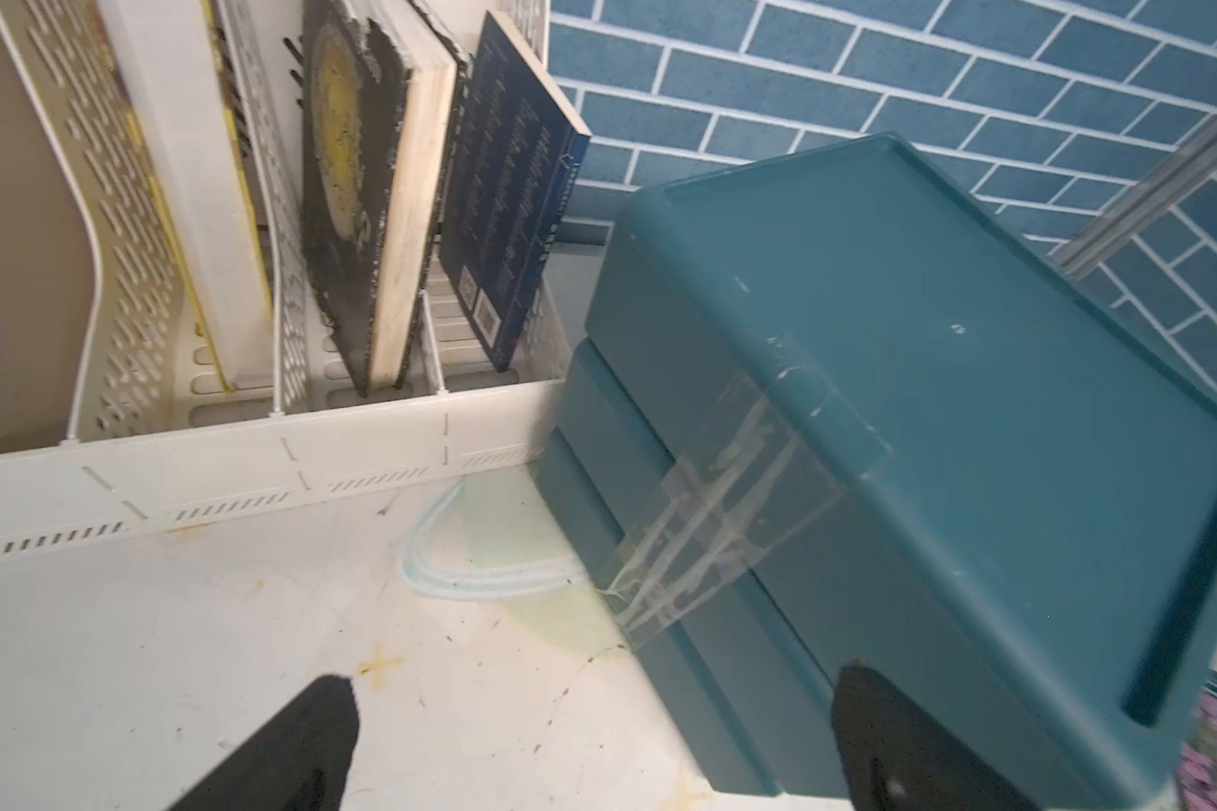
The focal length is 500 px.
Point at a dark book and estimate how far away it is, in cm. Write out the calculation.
Pixel: (522, 130)
Opposite edges: (479, 339), (540, 61)
Span in the image = sqrt((540 - 479)^2 + (339 - 61)^2) = 285 px
Physical span: about 18.9 cm
Distance from the camera = focal length * physical span / span in the image = 500 * 18.9 / 285 = 33.2 cm
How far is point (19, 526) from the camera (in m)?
0.248
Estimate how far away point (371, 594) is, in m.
0.299
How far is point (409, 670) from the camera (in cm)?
28.3
